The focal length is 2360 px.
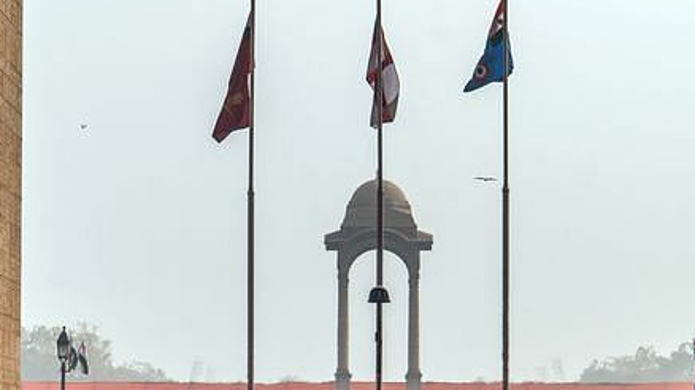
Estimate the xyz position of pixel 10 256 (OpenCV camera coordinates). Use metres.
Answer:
(-4.04, 0.73, 28.27)

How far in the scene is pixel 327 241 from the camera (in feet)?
253

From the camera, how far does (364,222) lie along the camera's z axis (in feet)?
250

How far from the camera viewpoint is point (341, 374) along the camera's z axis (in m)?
76.1

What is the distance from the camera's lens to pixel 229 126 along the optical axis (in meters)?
40.0

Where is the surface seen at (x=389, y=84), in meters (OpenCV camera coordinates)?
(0.69, -1.81, 38.62)

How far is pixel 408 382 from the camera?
76583 mm

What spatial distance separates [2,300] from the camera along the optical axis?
2767 centimetres

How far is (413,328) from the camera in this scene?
76422mm

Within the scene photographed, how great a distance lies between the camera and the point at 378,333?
30364mm

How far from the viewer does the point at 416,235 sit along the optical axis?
2993 inches
